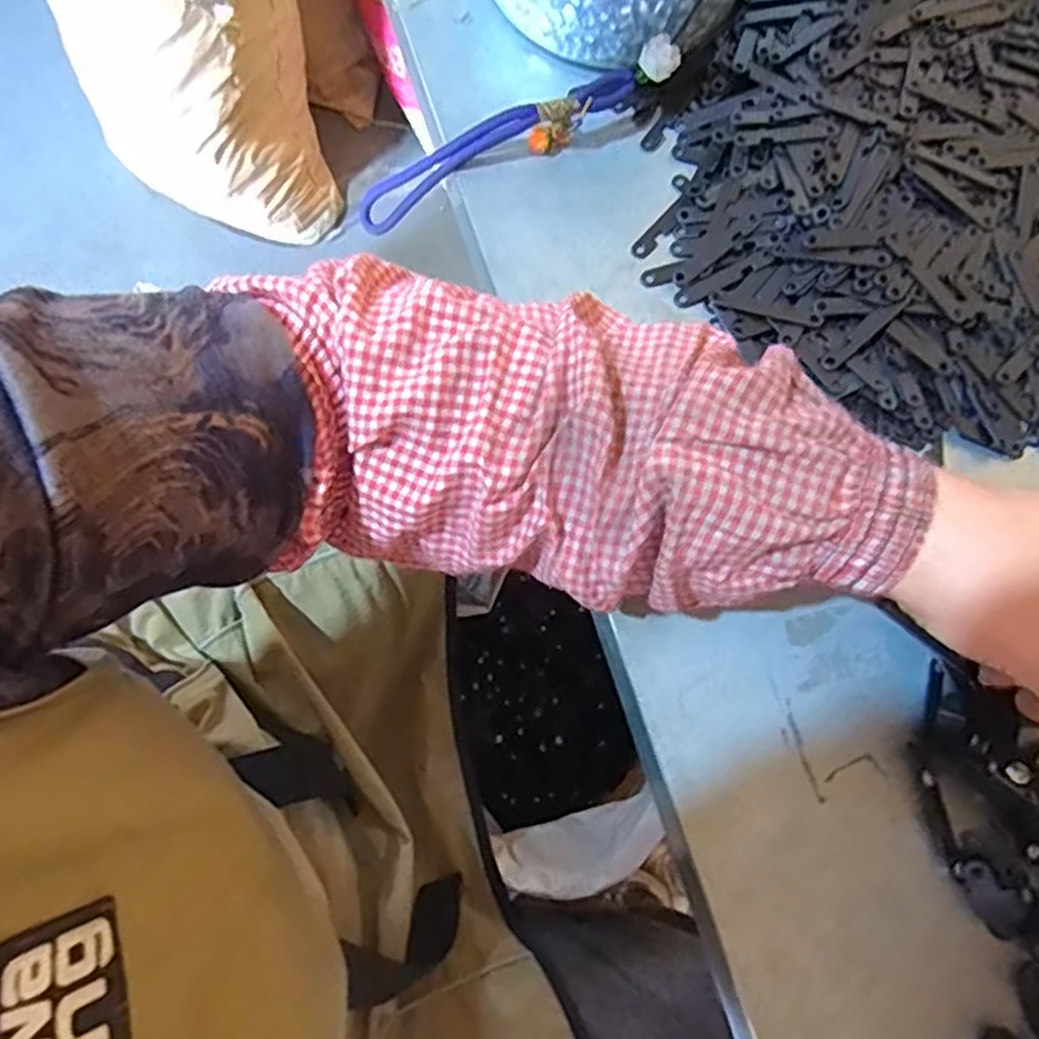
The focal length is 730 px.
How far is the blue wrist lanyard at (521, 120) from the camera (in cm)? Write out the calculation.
Endpoints: (359, 216), (680, 56)
Real span ≈ 17.8 cm
Span in the image = √((680 - 359)² + (216 - 56)²) = 359 px
Depth = focal length · real span / span in the image = 730 · 17.8 / 359 = 36.2 cm
